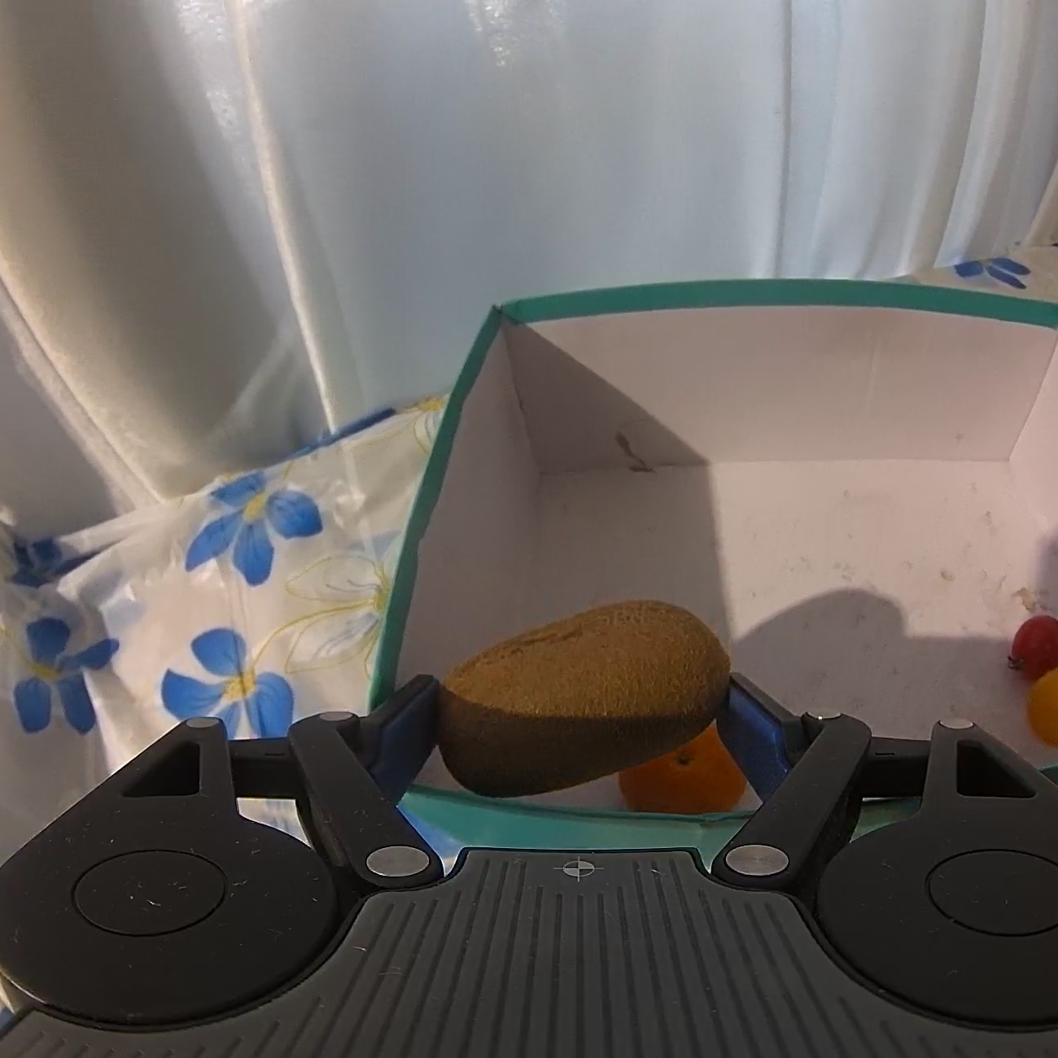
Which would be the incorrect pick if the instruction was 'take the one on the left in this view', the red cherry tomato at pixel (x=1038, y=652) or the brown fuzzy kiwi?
the red cherry tomato
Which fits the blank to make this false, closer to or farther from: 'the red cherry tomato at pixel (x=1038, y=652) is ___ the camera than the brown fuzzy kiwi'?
closer to
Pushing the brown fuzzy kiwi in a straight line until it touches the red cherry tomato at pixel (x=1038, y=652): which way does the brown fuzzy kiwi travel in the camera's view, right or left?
right
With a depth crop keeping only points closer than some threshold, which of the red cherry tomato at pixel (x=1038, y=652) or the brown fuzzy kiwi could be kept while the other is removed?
the brown fuzzy kiwi
